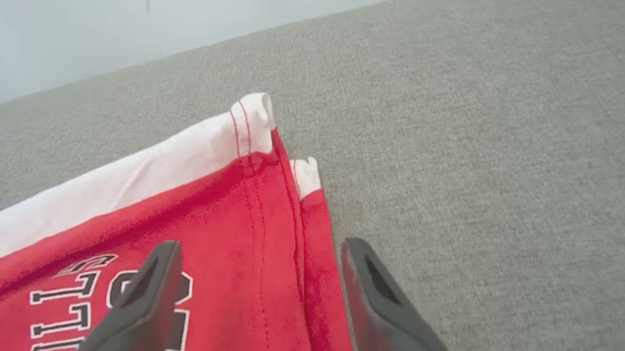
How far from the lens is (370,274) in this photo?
9.3 cm

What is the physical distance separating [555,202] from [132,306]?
0.15 m

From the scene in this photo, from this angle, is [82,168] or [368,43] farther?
[368,43]

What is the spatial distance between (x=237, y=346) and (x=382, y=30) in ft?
0.77

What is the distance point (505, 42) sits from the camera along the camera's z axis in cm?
24.5

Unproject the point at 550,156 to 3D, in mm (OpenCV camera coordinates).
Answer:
(98, -7, 175)

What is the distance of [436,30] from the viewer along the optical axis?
0.898 feet

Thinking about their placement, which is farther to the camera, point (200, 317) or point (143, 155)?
point (143, 155)

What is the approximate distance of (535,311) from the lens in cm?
13.0

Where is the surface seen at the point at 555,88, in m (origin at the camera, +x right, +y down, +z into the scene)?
(0.114, -0.040, 0.206)

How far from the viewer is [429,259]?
150 millimetres

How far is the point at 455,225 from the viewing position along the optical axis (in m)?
0.16

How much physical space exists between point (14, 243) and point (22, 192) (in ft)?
0.29

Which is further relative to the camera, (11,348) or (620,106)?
(620,106)

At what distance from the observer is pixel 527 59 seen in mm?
228

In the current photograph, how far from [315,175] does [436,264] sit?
2.59 inches

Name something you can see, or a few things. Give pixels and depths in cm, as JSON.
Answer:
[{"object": "cushion", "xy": [571, 203], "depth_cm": 15.7}]

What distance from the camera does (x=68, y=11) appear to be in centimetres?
47.3
